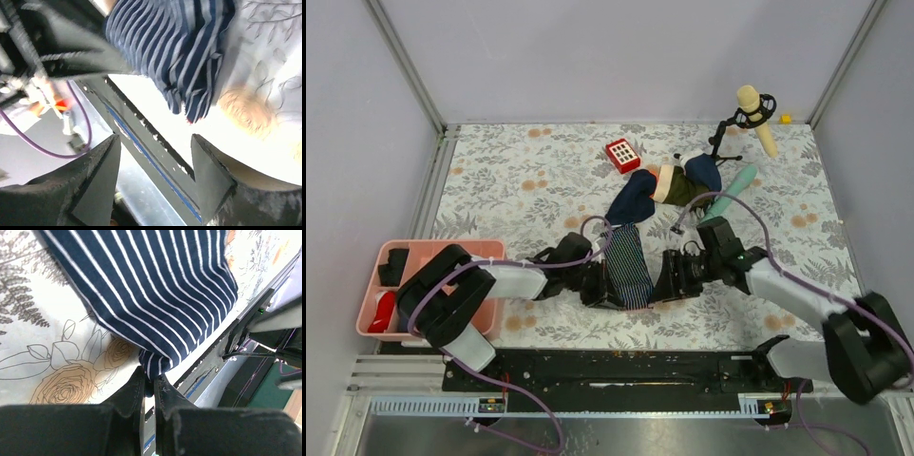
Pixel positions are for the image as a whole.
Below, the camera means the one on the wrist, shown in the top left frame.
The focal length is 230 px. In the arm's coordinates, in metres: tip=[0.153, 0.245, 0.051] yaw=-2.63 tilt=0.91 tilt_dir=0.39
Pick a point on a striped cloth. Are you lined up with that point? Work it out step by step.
Striped cloth: pixel (179, 40)
Spot straight below the gripper: (204, 108)
Offset right in the image ≈ -0.005 m
Offset up in the image ≈ 0.061 m
Image right, in the arm's axes = (cos(yaw), sin(yaw)) = (cos(-2.63), sin(-2.63)) = (-0.872, -0.490)
Image up, in the arm's axes = (-sin(yaw), cos(yaw)) = (0.490, -0.872)
Move = offset right * image right + offset up * image up = -0.005 * (-0.872, -0.490) + 0.061 * (0.490, -0.872) = (0.034, -0.051) m
Target = tip + move = (0.153, 0.245) + (0.034, -0.051) = (0.187, 0.194) m
Length of the move = sqrt(0.034^2 + (-0.051)^2) = 0.061 m
Lined up (within 0.02 m)? 0.061 >= 0.02, so no
